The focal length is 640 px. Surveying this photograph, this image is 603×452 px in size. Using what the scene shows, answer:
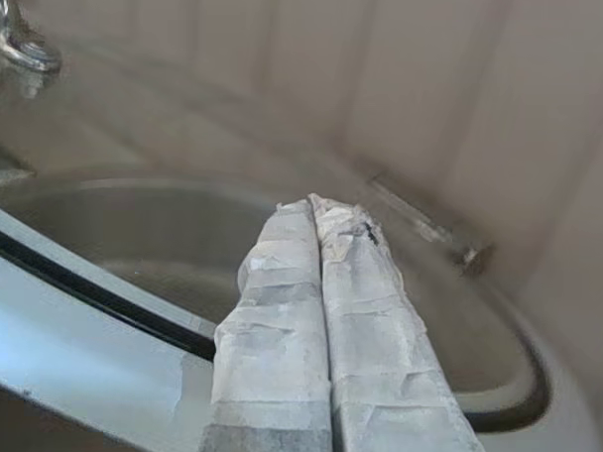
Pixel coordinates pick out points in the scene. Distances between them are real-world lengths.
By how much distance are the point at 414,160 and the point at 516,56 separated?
0.305 ft

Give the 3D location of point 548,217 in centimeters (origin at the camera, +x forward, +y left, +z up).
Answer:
(36.8, -13.8, 0.4)

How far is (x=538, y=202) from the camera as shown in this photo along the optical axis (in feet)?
1.21

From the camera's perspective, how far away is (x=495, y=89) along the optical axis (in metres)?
0.36

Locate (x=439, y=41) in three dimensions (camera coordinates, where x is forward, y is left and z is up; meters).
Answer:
(0.364, -0.076, 0.102)

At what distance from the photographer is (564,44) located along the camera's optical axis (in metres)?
0.32

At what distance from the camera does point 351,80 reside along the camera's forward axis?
1.363 ft

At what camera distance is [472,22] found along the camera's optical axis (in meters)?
0.35

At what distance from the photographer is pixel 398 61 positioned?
38.7 cm

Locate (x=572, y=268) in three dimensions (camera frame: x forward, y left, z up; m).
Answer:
(0.371, -0.153, -0.024)

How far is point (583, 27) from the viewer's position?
1.025 ft

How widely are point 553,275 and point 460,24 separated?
0.15m

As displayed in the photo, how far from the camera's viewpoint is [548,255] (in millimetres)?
377

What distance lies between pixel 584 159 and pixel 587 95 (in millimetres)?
34

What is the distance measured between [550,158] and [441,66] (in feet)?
0.26

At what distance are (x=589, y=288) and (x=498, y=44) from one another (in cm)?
14.6

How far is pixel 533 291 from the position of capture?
1.292ft
